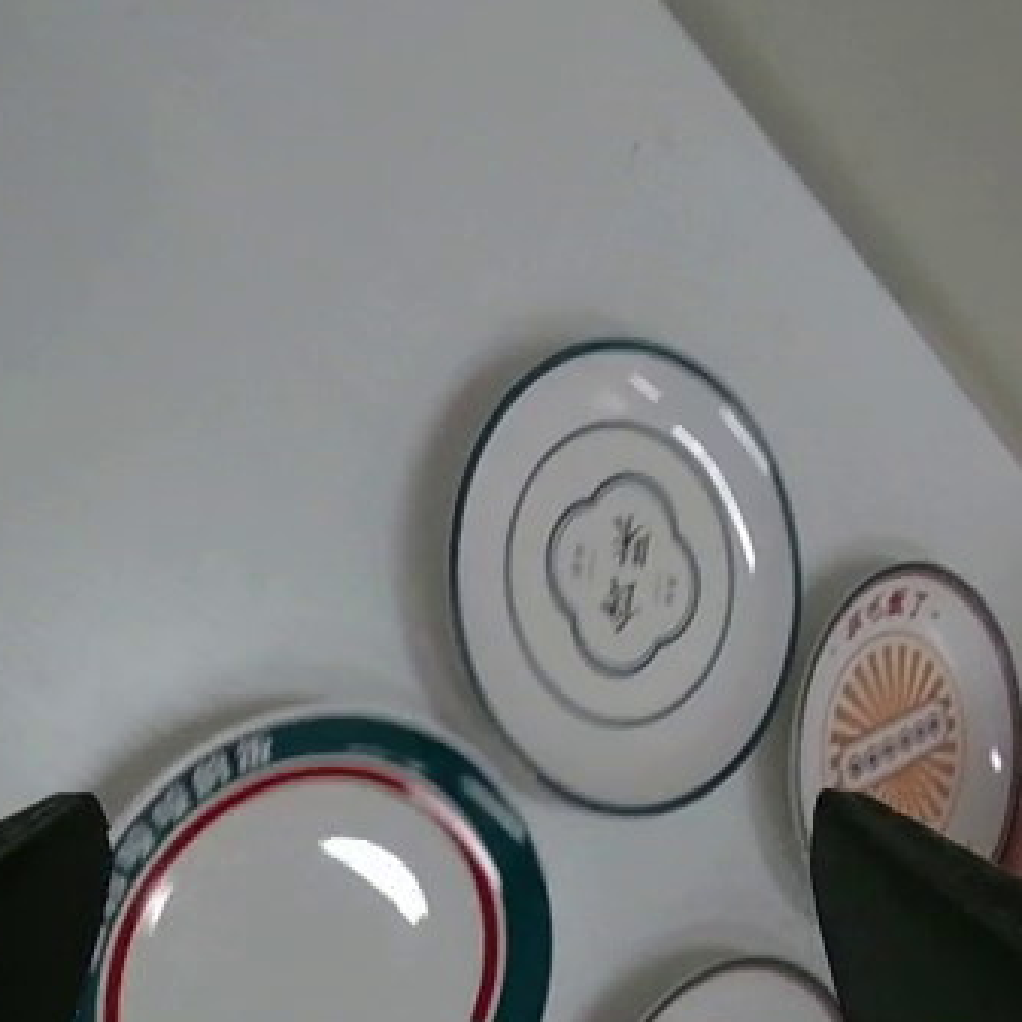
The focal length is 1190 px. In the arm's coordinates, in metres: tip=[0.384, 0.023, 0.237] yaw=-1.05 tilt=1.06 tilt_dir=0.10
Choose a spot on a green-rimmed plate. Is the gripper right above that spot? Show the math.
Green-rimmed plate: pixel (310, 1020)
Spot straight below the gripper: (4, 770)
Error right in the image ~ 0.096 m
Error up in the image ~ -0.084 m
Image right, in the arm's axes = (cos(yaw), sin(yaw)) = (cos(-1.05), sin(-1.05)) = (0.498, -0.867)
Image up, in the arm's axes = (-sin(yaw), cos(yaw)) = (0.867, 0.498)
Move = error right * image right + error up * image up = 0.096 * (0.498, -0.867) + (-0.084) * (0.867, 0.498) = (-0.025, -0.125) m
Goal = tip + move = (0.384, 0.023) + (-0.025, -0.125) = (0.359, -0.102) m
Distance to move = sqrt((-0.025)**2 + (-0.125)**2) = 0.127 m
Lined up (within 0.02 m)? 0.127 >= 0.02, so no
